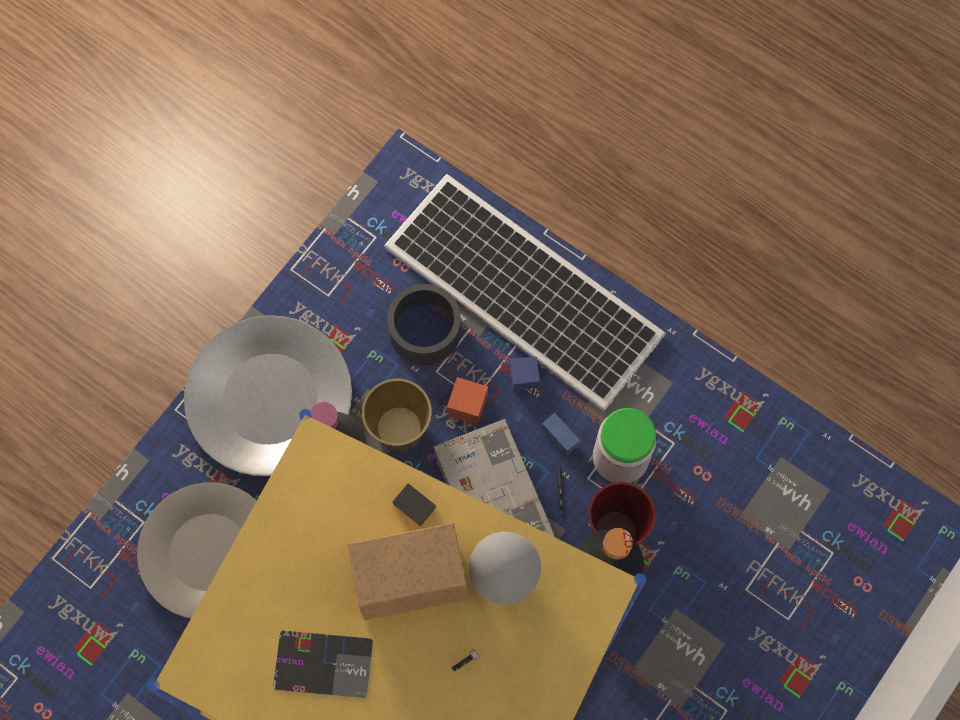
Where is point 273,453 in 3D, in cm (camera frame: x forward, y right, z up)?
(201.3, -25.8, -11.7)

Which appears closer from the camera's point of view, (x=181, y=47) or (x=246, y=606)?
(x=246, y=606)

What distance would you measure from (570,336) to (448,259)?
0.617ft

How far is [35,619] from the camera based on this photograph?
6.423 ft

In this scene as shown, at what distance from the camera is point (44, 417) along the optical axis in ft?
9.14

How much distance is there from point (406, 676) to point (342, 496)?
0.590 feet

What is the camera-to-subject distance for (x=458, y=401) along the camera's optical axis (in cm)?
200.2

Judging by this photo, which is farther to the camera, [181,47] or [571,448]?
[181,47]

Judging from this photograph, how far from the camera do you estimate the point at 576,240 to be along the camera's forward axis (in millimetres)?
2891

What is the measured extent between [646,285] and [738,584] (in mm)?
980

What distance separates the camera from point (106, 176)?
9.607ft

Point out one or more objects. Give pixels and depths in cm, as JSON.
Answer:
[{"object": "box", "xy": [407, 571], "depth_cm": 142.6}]

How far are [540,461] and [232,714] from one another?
661 millimetres

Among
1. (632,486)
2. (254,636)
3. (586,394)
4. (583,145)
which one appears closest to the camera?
(254,636)

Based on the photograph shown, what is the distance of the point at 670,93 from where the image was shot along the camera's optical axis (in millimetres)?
2982

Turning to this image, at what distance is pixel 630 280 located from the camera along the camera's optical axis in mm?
2867

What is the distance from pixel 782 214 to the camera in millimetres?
2907

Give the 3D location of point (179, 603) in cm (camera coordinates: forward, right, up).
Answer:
(195.0, -36.3, -29.4)
